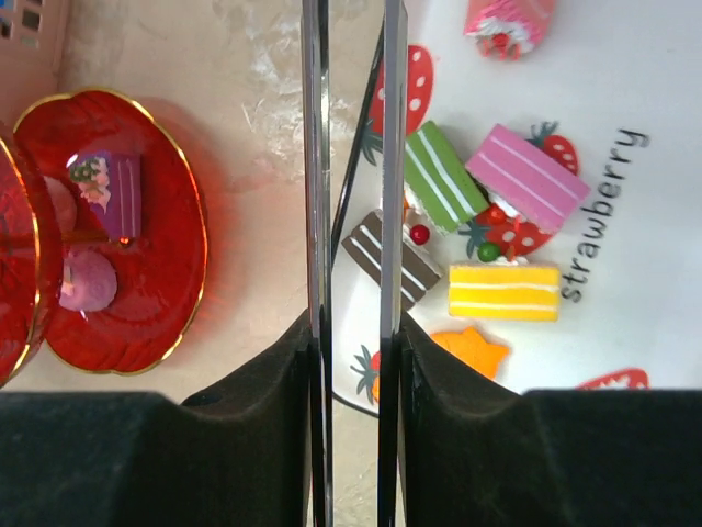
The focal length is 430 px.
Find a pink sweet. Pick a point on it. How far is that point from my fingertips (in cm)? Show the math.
Where the fingertips would meet: pixel (354, 315), depth ≈ 15.0 cm
Pink sweet: pixel (508, 164), depth ≈ 25.0 cm
Forward = object depth − fingertip depth = 25.0 − 15.0 = 10.0 cm
Right of the fingertips ≈ 8.9 cm
Down from the fingertips ≈ -7.7 cm
Distance = √(forward² + right² + down²) = √(10.0² + 8.9² + (-7.7)²) = 15.4 cm
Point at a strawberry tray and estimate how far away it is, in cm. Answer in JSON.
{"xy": [603, 96], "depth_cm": 25.2}
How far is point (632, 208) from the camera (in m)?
0.26
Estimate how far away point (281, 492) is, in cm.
7.3
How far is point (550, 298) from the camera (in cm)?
25.3
